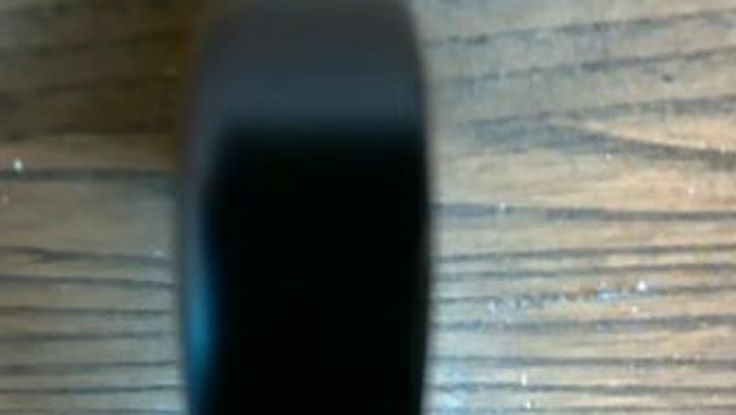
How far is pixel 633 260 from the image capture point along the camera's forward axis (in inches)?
5.11

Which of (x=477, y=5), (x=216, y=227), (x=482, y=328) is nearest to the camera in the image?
(x=216, y=227)

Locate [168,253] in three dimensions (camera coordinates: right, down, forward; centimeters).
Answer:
(-3.4, 0.8, 11.9)

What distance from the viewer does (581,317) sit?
13.3 centimetres

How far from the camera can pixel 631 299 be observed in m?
0.133

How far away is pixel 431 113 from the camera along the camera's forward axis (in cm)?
11.4

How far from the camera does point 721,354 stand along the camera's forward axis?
0.459ft

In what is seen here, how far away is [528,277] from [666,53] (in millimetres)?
44

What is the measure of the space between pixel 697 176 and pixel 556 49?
35 mm

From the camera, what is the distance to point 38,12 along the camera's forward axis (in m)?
0.102

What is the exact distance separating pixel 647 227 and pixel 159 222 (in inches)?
3.29

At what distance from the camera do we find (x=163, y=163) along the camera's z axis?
11.3cm

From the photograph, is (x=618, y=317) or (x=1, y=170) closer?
(x=1, y=170)

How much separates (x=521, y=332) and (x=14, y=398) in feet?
0.301

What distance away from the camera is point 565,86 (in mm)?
116

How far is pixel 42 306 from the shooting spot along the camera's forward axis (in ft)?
0.391

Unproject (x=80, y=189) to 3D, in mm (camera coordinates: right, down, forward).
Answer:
(-47, -3, 112)

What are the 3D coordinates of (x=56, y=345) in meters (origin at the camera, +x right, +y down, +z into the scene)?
(-0.055, 0.024, 0.122)

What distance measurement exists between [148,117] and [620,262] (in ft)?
0.278

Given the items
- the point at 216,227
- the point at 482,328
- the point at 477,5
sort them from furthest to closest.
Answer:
the point at 482,328
the point at 477,5
the point at 216,227

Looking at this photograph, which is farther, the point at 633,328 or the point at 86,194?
the point at 633,328

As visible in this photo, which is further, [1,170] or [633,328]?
[633,328]

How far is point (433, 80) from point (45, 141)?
0.204 feet
